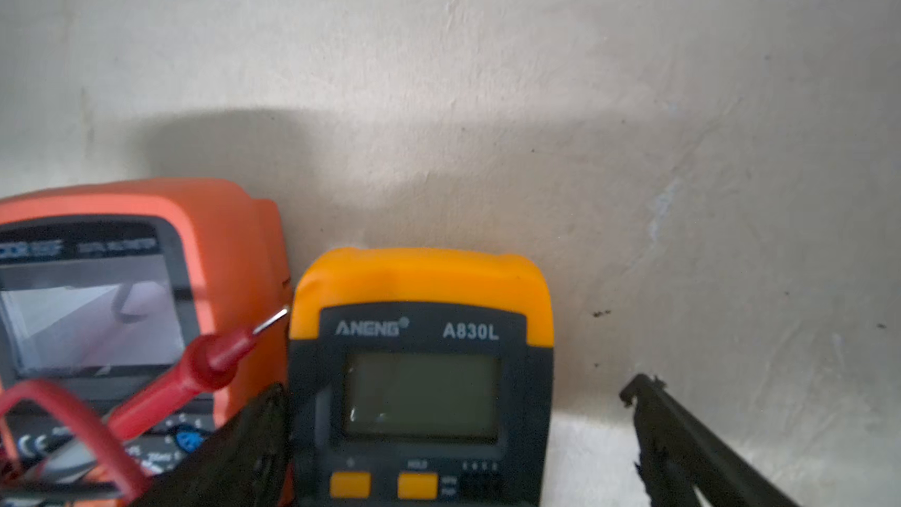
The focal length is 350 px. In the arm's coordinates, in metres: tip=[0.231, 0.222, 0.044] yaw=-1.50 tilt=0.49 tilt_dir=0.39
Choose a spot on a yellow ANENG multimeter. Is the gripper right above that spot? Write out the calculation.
Yellow ANENG multimeter: pixel (423, 330)
Going straight down, the gripper lands at: (463, 406)
Error right in the picture ≈ -0.010 m
Error up in the picture ≈ 0.021 m
Picture right, in the arm's axes = (cos(yaw), sin(yaw)) = (cos(-1.50), sin(-1.50)) = (0.071, -0.997)
Picture up, in the arm's axes = (-sin(yaw), cos(yaw)) = (0.997, 0.071)
Move = error right · picture right + error up · picture up = -0.010 · (0.071, -0.997) + 0.021 · (0.997, 0.071) = (0.020, 0.011) m
New position = tip + move = (0.231, 0.222) + (0.020, 0.011) = (0.251, 0.233) m
Length of the move = √(0.020² + 0.011²) = 0.023 m
Lined up (within 0.02 m)? 0.023 ≥ 0.02, so no
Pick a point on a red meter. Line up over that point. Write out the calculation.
Red meter: pixel (105, 271)
Going straight down, the gripper lands at: (463, 406)
Error right in the picture ≈ -0.096 m
Error up in the picture ≈ 0.033 m
Picture right, in the arm's axes = (cos(yaw), sin(yaw)) = (cos(-1.50), sin(-1.50)) = (0.071, -0.997)
Picture up, in the arm's axes = (-sin(yaw), cos(yaw)) = (0.997, 0.071)
Move = error right · picture right + error up · picture up = -0.096 · (0.071, -0.997) + 0.033 · (0.997, 0.071) = (0.026, 0.098) m
New position = tip + move = (0.231, 0.222) + (0.026, 0.098) = (0.257, 0.320) m
Length of the move = √(0.026² + 0.098²) = 0.101 m
Lined up before moving (within 0.02 m)? 0.101 ≥ 0.02, so no
